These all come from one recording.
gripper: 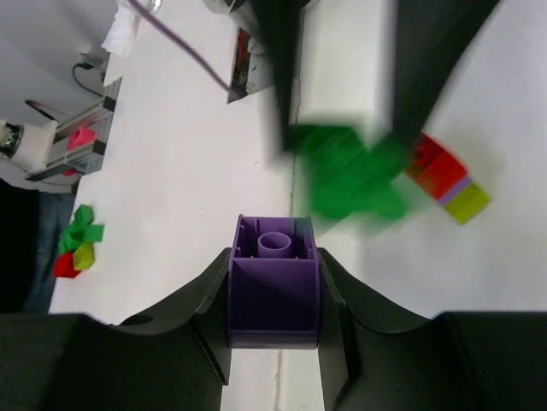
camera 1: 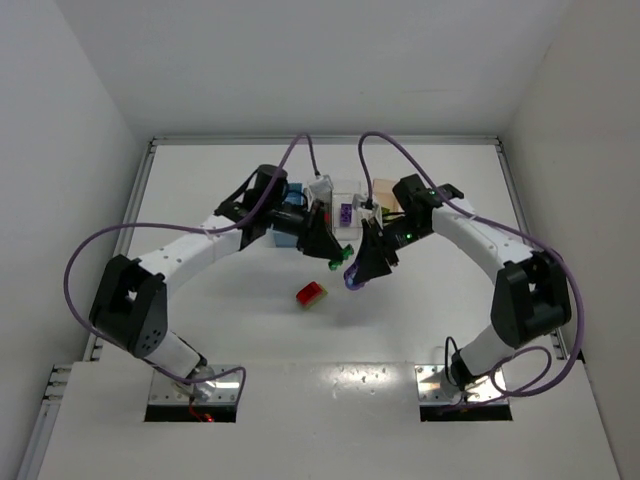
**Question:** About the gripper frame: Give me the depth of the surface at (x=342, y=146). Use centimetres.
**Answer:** 10.4

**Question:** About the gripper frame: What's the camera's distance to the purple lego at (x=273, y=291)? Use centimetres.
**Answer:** 11.6

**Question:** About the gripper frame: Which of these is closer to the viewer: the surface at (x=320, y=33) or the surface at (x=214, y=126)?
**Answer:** surface at (x=320, y=33)

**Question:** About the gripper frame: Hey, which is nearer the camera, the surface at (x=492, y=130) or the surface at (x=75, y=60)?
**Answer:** surface at (x=492, y=130)

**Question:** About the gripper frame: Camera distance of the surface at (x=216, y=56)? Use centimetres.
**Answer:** 56.0

